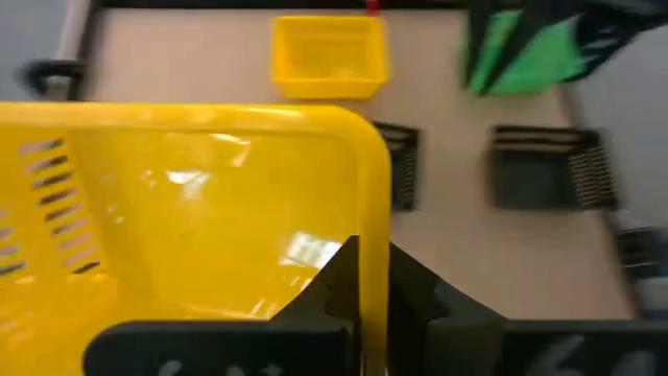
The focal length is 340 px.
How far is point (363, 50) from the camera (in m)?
0.522
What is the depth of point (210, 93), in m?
0.502
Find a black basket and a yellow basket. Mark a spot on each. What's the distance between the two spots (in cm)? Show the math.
Black basket: at (550, 173), depth ≈ 48.9 cm
Yellow basket: at (330, 55), depth ≈ 53.2 cm
Difference across the image ≈ 37.3 cm
Depth difference = 53.2 - 48.9 = 4.3 cm
Straight-line distance = √(difference across the image² + depth difference²) = √(37.3² + 4.3²) = 37.5 cm
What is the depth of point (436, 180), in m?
0.477
